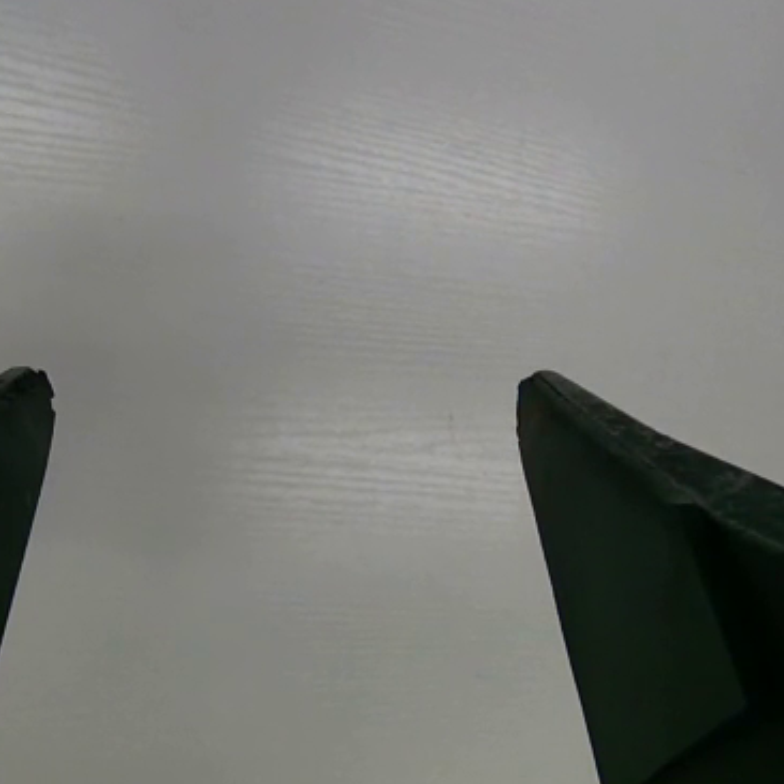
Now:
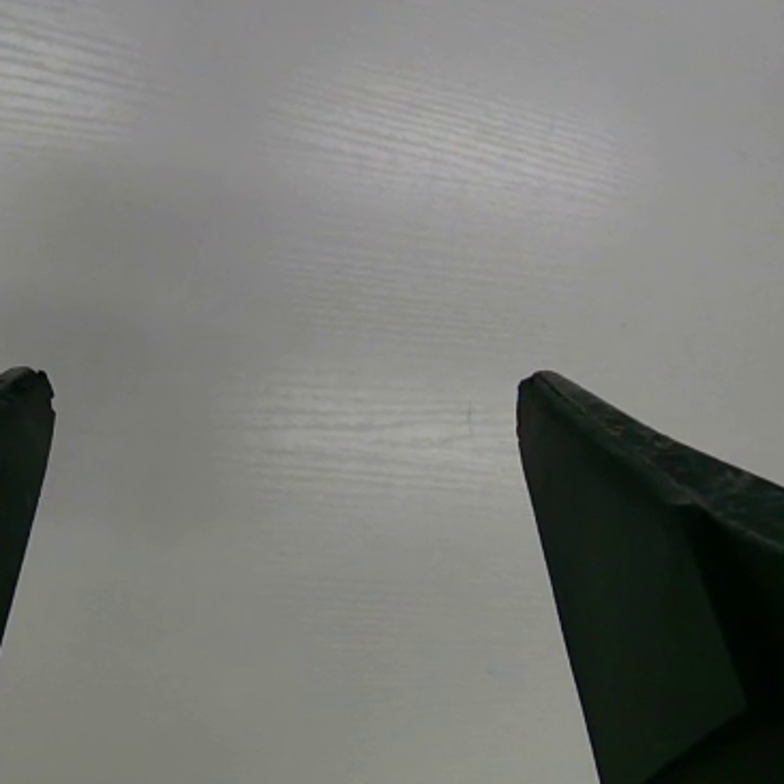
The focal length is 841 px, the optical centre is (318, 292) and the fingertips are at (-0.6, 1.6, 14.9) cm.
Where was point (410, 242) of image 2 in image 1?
[389, 253]
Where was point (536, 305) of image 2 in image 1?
[515, 313]
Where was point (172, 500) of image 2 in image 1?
[164, 512]
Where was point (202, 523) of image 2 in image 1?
[193, 534]
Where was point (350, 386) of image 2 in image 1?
[333, 394]
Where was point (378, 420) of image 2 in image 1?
[362, 427]
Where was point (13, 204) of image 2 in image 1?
[8, 221]
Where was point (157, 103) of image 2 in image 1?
[145, 123]
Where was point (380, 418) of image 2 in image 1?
[364, 425]
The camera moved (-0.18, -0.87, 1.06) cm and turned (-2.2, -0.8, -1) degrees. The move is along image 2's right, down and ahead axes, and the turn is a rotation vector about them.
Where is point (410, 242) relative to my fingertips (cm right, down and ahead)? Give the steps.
Match in image 1: (389, 253)
Lens distortion: small
Corrected for the turn = (389, 253) rotated by (2.2, 0.8, 1) degrees = (402, 222)
Disparity in y = 222 - 242 = -20 px
Pixels from centre = 222 - 292 = -70 px
Depth = (focal length · move down - pixels from centre · move ahead) / disparity = (841 · (-0.87) - (-70) · 1.06) / (-20) = (-731.67 - (-74.2)) / (-20) = -657.47 / (-20) = 32.9 cm
Right of the camera = (x - centre x) · depth / focal length = (410 - 318) · 32.9 / 841 = 3.6 cm
Down from the camera = (y - centre y) · depth / focal length = (242 - 292) · 32.9 / 841 = -2.0 cm
From the fingertips = (right, down, depth) - fingertips = (3.6, -2.0, 32.9) - (-0.6, 1.6, 14.9) = (4.2, -3.6, 18.0) cm
Between the fingers? no
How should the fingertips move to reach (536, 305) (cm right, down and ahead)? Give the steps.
Match in image 1: (515, 313)
Lens distortion: small
Corrected for the turn = (515, 313) rotated by (2.2, 0.8, 1) degrees = (527, 284)
Disparity in y = 284 - 305 = -21 px
Pixels from centre = 284 - 292 = -8 px
Depth = (focal length · move down - pixels from centre · move ahead) / disparity = (841 · (-0.87) - (-8) · 1.06) / (-21) = (-731.67 - (-8.48)) / (-21) = -723.19 / (-21) = 34.4 cm
Right of the camera = (x - centre x) · depth / focal length = (536 - 318) · 34.4 / 841 = 8.9 cm
Down from the camera = (y - centre y) · depth / focal length = (305 - 292) · 34.4 / 841 = 0.5 cm
From the fingertips = (right, down, depth) - fingertips = (8.9, 0.5, 34.4) - (-0.6, 1.6, 14.9) = (9.5, -1.1, 19.5) cm
Between the fingers? no
